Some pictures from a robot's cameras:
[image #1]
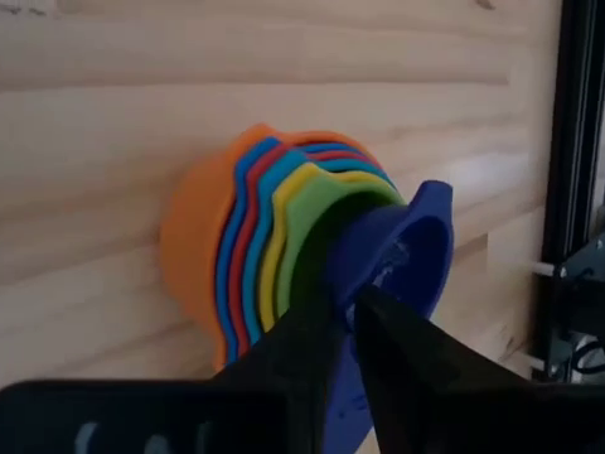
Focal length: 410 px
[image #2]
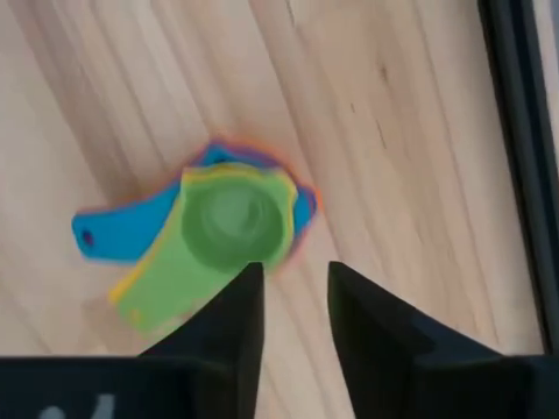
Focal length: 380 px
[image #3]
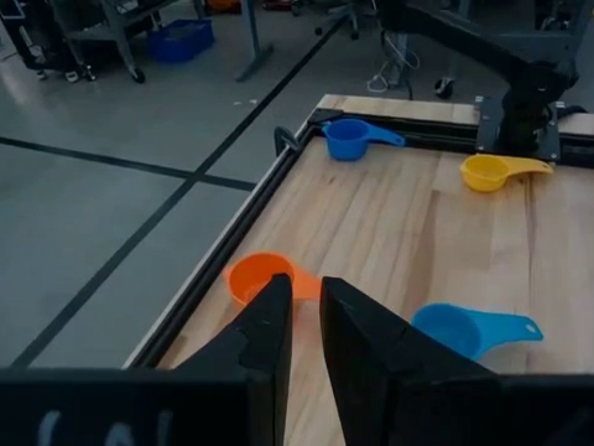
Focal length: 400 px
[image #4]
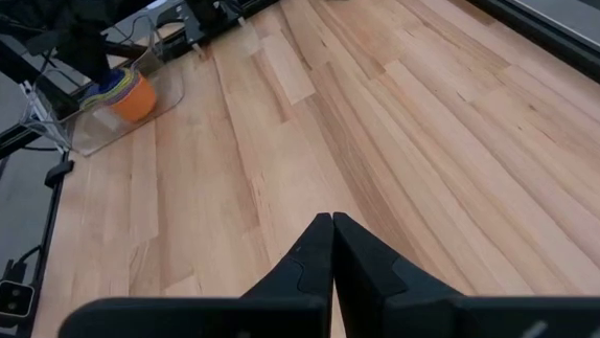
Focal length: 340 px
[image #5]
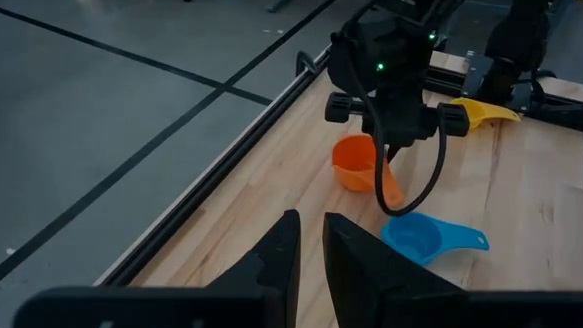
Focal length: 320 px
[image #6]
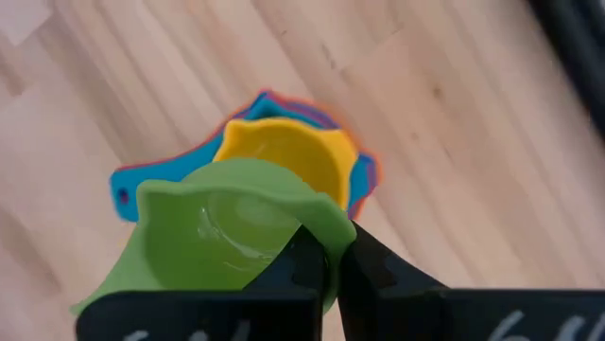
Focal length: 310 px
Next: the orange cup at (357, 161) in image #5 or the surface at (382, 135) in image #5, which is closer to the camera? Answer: the surface at (382, 135) in image #5
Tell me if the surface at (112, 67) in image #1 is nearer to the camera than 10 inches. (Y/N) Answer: Y
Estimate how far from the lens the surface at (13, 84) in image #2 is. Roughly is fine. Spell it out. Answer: ten inches
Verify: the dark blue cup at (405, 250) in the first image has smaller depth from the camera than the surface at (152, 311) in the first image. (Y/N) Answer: Y
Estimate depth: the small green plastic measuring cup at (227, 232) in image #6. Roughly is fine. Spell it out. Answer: five inches
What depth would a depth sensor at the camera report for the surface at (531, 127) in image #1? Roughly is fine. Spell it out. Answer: fourteen inches
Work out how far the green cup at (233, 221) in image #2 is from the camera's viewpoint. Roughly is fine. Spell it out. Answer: eight inches
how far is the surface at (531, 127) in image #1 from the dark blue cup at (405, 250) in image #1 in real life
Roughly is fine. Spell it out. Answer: eleven inches
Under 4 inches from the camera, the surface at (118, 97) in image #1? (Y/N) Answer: N
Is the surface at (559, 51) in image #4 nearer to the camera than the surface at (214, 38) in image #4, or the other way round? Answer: the surface at (559, 51) in image #4
